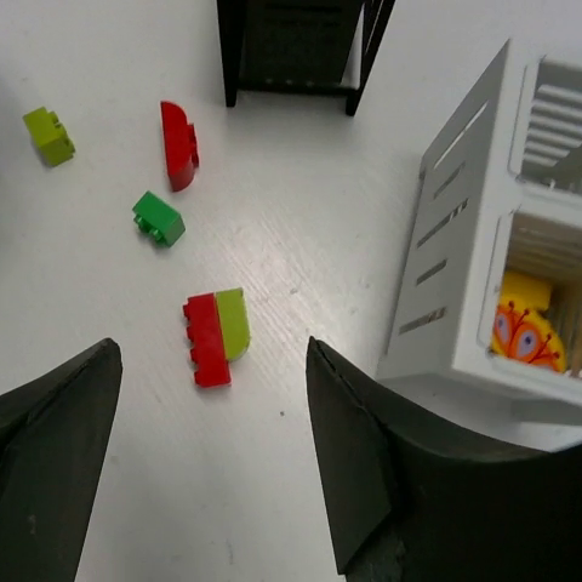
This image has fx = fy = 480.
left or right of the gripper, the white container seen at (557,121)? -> Confirmed: right.
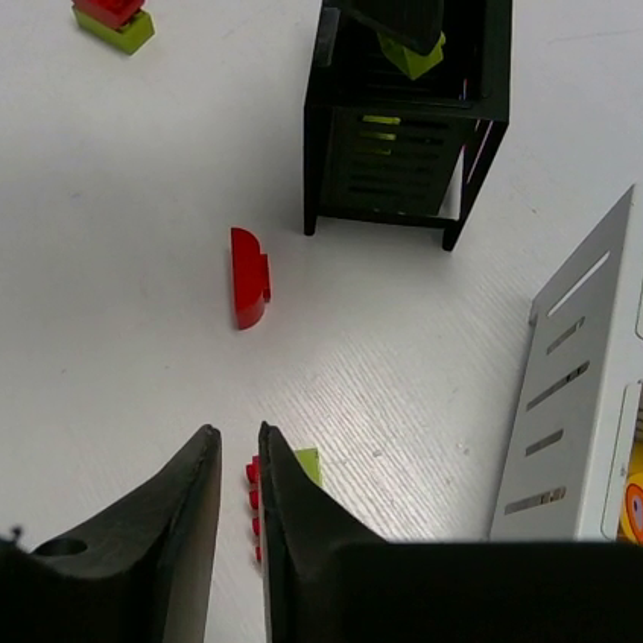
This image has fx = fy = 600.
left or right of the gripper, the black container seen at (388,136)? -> Confirmed: right.
